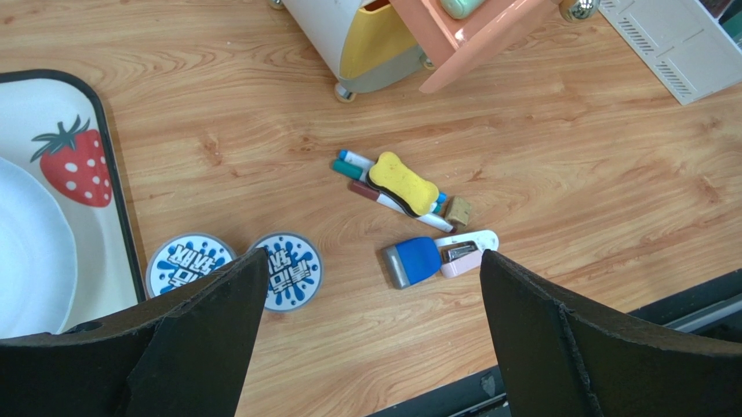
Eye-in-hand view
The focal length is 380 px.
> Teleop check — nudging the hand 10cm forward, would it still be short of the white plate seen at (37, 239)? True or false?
false
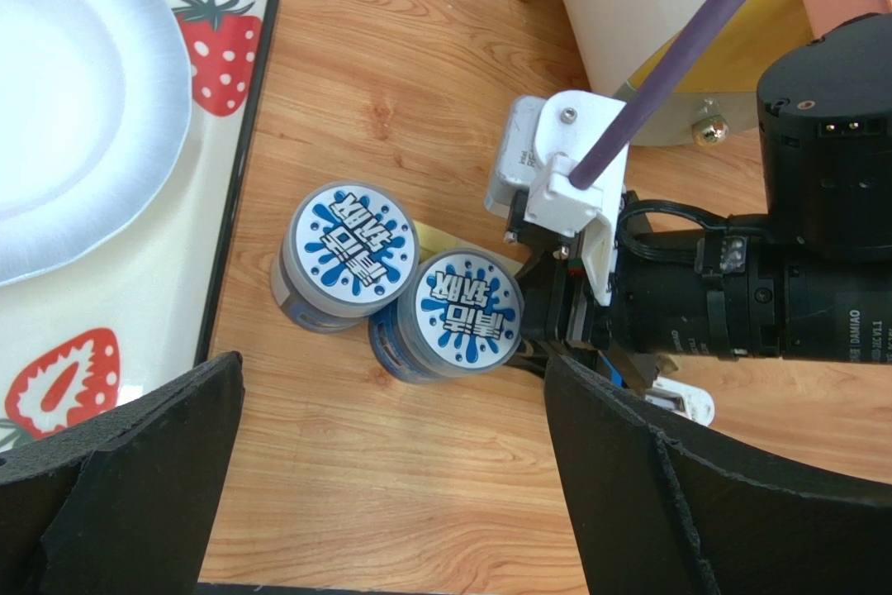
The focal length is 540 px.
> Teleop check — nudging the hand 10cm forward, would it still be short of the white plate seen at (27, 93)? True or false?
true
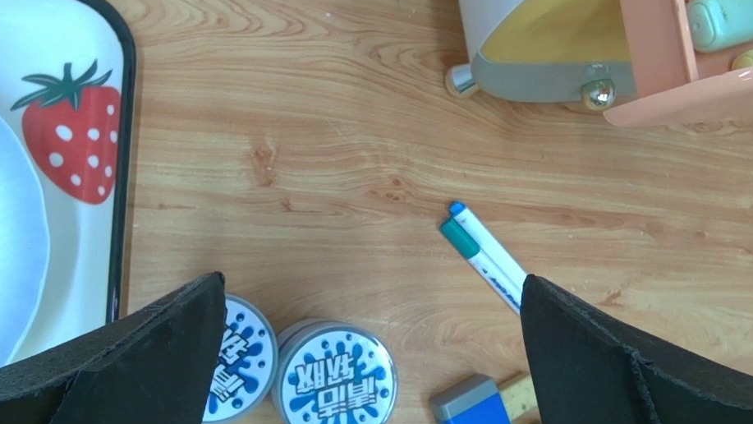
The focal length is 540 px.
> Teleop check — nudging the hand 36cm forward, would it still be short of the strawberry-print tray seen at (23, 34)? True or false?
false
